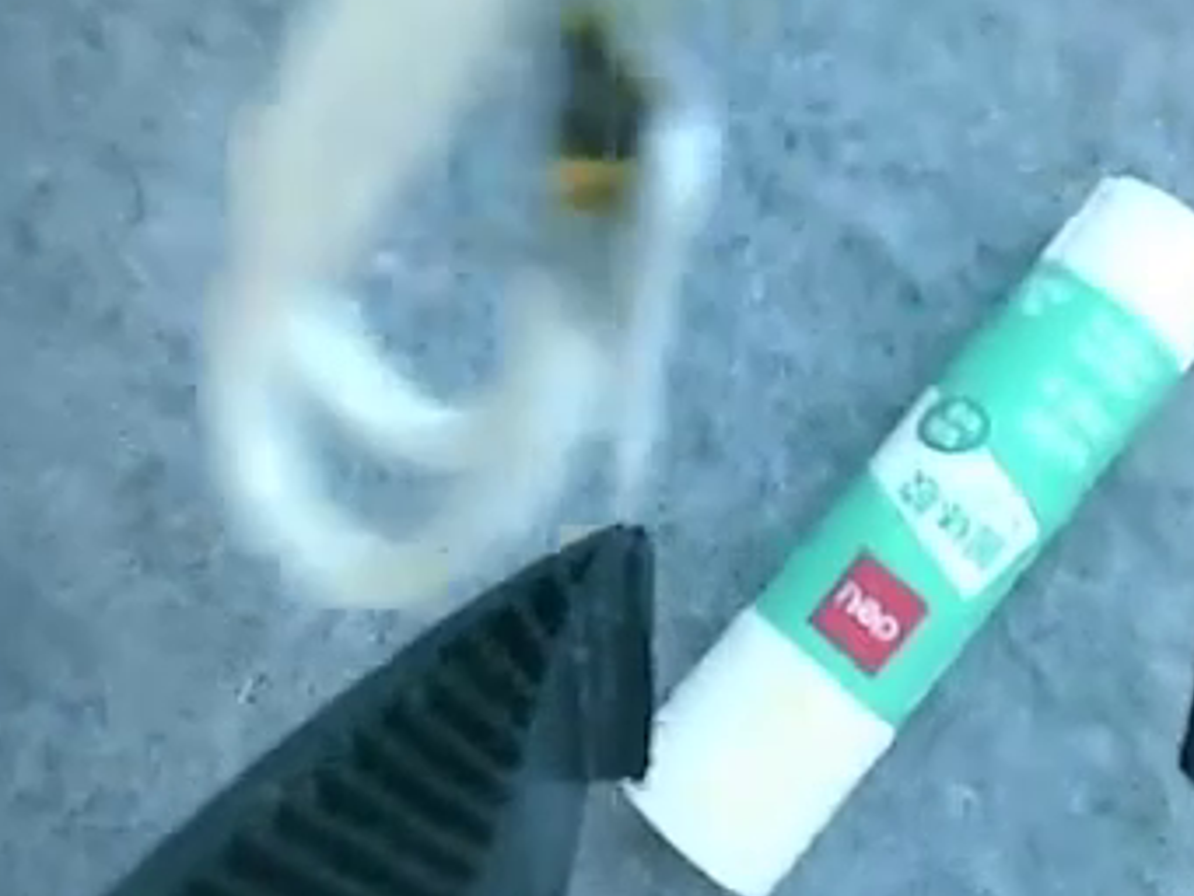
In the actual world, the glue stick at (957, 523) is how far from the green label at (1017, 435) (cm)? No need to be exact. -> 1 cm
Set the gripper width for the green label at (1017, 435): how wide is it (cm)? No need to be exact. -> 2 cm
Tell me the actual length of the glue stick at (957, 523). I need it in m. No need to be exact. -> 0.08 m
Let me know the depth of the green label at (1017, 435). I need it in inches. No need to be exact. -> 6 in
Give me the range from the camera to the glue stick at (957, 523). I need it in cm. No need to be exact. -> 16 cm
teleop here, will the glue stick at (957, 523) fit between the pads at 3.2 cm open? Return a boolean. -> True
